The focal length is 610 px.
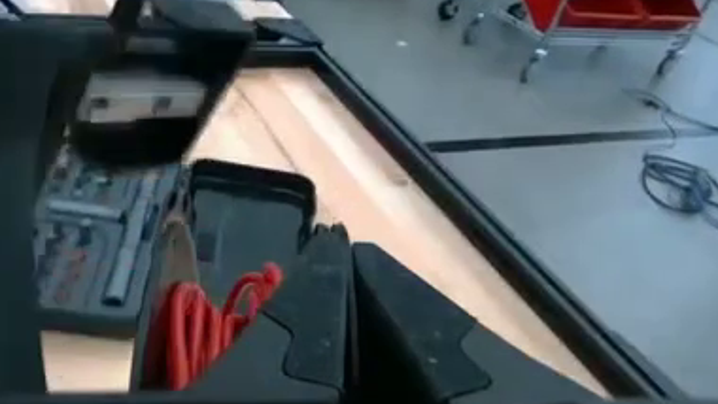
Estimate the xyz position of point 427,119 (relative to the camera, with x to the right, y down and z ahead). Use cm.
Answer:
(26.2, -32.3, 241.6)

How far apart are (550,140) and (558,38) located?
30.08 inches

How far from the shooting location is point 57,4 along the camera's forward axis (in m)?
0.594

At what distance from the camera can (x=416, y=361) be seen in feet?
0.226

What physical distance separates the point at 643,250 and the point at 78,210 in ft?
6.750

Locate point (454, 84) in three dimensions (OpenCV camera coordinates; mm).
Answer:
(418, -530, 2765)

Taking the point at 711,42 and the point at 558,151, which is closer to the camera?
the point at 558,151

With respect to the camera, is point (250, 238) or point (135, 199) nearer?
point (135, 199)

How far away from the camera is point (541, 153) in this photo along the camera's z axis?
244.2 centimetres

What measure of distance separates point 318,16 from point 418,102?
86.2cm

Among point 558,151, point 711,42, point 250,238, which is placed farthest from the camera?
point 711,42

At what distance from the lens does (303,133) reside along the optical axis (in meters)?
0.541

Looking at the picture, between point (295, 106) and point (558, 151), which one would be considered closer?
point (295, 106)

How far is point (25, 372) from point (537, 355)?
359 millimetres

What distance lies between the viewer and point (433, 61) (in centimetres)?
292.9

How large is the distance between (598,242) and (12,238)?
2121 millimetres

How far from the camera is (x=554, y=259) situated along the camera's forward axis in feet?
6.245

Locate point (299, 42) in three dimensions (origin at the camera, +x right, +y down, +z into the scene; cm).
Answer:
(-6.5, -17.3, 64.9)

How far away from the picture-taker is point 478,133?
2447 millimetres

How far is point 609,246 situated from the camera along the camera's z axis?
6.760 ft

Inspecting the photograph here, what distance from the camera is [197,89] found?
171 mm

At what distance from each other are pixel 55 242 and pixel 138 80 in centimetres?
21.4

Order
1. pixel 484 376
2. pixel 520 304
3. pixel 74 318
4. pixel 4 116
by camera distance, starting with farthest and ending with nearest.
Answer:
1. pixel 520 304
2. pixel 74 318
3. pixel 4 116
4. pixel 484 376
